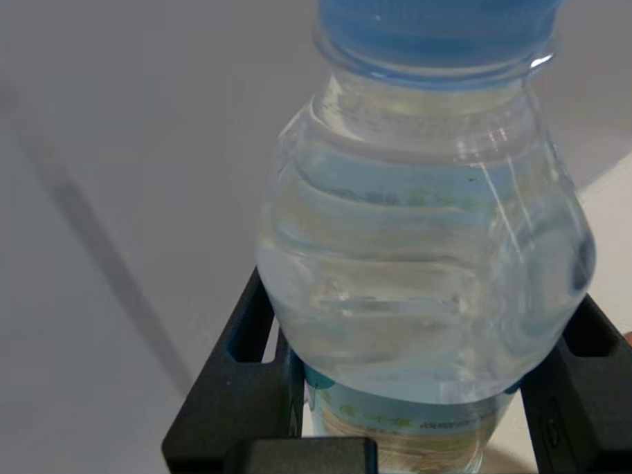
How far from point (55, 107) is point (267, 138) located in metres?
0.13

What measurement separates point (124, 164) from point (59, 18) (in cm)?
8.4

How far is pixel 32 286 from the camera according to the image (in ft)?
0.96

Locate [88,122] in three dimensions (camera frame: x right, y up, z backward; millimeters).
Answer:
(-132, 67, -279)

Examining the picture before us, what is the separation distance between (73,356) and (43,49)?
0.634ft

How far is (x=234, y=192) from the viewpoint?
0.34 m

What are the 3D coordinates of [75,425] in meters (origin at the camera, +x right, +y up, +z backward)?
(-0.172, -0.136, -0.341)

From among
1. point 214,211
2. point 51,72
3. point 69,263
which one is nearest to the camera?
point 51,72

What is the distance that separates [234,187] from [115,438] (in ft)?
0.71

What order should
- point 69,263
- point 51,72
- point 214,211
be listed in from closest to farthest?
point 51,72, point 69,263, point 214,211

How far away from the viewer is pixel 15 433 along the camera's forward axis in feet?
1.05

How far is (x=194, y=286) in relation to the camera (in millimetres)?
354

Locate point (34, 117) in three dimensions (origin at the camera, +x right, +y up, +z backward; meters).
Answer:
(-0.152, 0.065, -0.264)

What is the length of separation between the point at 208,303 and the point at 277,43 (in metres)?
0.20

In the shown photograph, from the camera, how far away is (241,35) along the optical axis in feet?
1.01

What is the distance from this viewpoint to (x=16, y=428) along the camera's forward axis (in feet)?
1.05

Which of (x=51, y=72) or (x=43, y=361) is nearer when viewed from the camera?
(x=51, y=72)

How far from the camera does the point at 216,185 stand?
0.33 meters

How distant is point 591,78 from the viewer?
0.55 m

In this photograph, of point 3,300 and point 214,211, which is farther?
point 214,211

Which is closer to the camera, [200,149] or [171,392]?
[200,149]

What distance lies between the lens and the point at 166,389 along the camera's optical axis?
0.37 metres

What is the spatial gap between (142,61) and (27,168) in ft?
0.29
